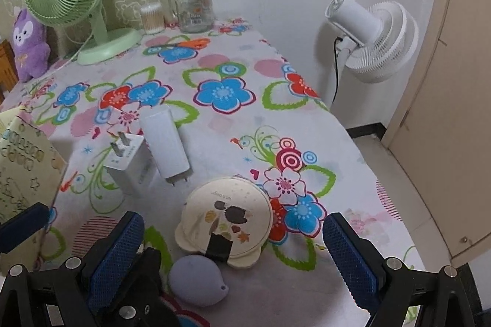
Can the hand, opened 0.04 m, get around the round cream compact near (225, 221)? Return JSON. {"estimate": false}
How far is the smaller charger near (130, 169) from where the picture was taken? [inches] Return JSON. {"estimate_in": 6.9}
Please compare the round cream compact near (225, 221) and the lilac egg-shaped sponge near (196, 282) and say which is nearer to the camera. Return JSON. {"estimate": "lilac egg-shaped sponge"}
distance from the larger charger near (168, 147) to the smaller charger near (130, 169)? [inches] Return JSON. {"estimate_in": 1.5}
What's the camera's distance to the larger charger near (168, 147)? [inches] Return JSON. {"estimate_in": 7.4}
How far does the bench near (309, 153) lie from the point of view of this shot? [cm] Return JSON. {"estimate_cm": 22.9}
